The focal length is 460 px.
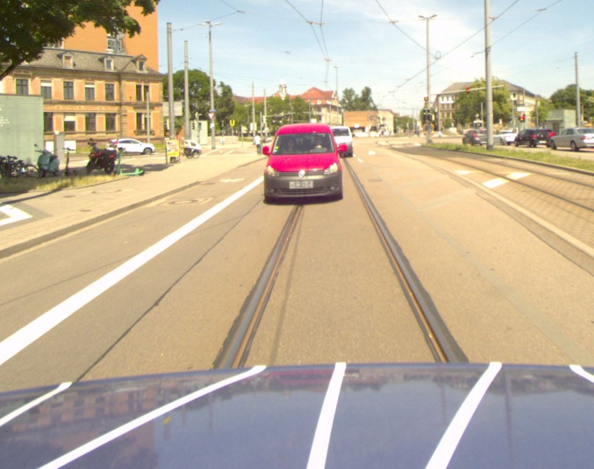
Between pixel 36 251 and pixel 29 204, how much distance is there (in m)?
5.18

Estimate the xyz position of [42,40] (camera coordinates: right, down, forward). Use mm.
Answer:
(-9366, -7235, 16854)

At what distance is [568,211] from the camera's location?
844cm

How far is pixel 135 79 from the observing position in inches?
2585

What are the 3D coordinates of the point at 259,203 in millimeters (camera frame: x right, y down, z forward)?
(-827, -819, 11304)

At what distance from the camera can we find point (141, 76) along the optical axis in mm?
65958

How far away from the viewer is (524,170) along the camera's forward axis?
629 inches

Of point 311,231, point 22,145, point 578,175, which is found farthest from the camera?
point 22,145

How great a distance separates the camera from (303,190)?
31.7 ft

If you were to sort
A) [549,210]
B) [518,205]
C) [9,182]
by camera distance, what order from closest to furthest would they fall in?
1. [549,210]
2. [518,205]
3. [9,182]

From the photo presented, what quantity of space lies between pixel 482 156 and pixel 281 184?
58.3ft

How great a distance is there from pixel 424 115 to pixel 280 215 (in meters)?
35.4

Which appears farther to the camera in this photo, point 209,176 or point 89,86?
point 89,86

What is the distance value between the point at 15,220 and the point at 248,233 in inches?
185

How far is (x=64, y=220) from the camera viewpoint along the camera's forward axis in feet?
31.0

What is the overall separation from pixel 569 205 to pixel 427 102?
34.7 meters

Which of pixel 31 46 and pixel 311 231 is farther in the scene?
pixel 31 46

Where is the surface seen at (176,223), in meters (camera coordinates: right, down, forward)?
(-2.27, -0.29, 9.31)

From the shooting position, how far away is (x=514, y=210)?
8.77 meters

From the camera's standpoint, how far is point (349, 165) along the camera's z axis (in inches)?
863

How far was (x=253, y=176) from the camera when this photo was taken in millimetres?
18192

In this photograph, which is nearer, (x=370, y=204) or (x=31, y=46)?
(x=370, y=204)

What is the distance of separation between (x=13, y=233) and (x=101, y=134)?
62.5 meters
